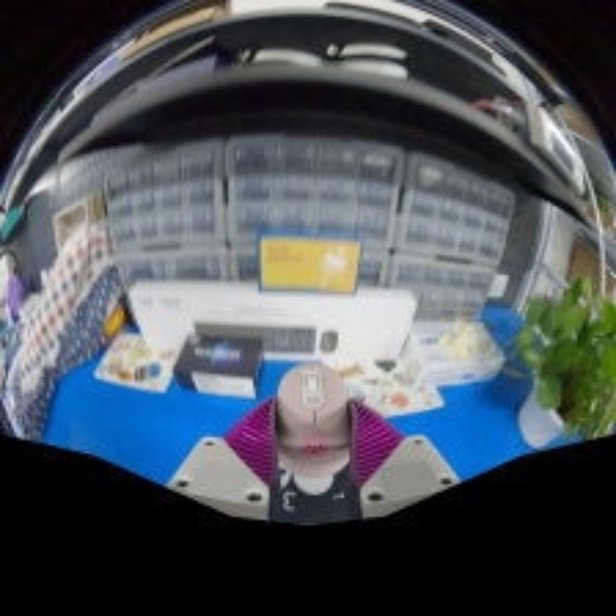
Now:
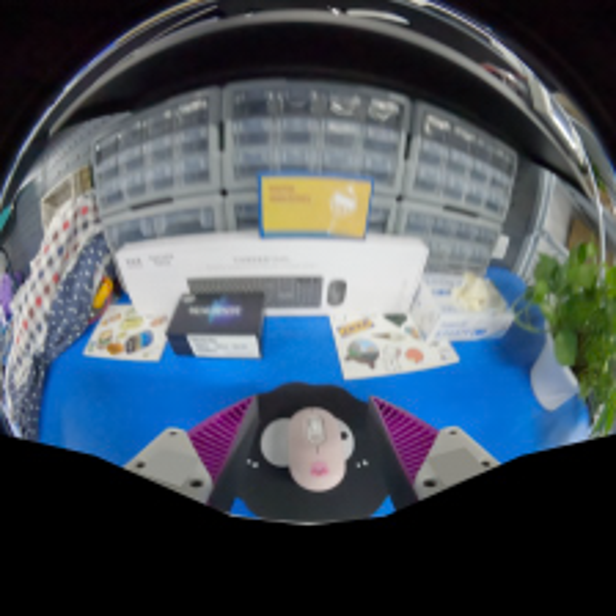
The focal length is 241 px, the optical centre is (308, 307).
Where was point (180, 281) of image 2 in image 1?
[186, 323]
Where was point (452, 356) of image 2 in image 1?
[437, 400]
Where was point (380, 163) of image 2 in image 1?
[373, 219]
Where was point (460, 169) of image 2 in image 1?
[453, 217]
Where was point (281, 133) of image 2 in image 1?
[281, 190]
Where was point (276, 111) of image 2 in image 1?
[275, 169]
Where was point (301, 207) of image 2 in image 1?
[295, 266]
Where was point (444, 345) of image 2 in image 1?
[430, 390]
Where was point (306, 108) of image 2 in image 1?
[303, 166]
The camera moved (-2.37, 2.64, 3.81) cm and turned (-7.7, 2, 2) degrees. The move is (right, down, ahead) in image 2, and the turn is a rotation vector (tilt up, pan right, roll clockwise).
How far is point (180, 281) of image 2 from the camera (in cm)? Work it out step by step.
Same point in image 1: (186, 323)
Lens distortion: too large to triangulate
Estimated depth ≈ 36.0 cm
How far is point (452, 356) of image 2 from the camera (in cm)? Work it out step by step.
Same point in image 1: (437, 400)
Lens distortion: too large to triangulate
Estimated depth ≈ 35.6 cm
